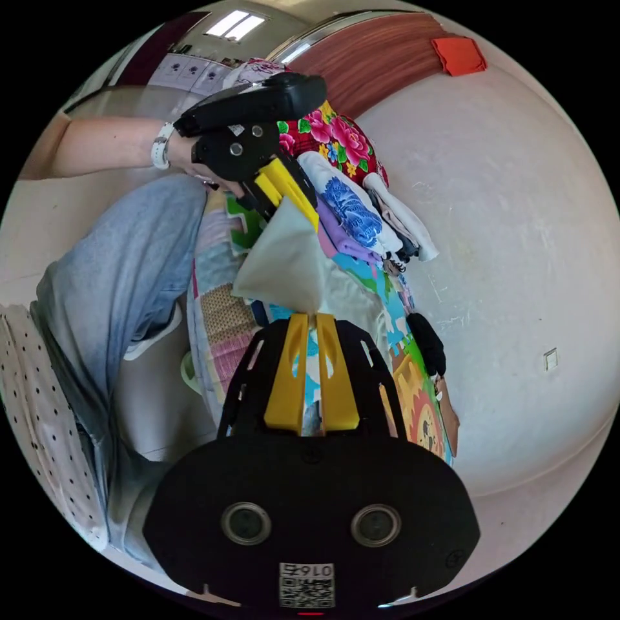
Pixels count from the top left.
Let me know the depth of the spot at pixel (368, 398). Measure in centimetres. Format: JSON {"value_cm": 6.7}
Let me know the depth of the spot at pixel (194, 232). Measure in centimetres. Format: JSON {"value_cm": 35.6}
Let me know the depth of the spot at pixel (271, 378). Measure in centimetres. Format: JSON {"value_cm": 7.4}
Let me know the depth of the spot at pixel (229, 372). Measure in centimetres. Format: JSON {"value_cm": 25.4}
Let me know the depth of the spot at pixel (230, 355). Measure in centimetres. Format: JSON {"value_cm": 26.1}
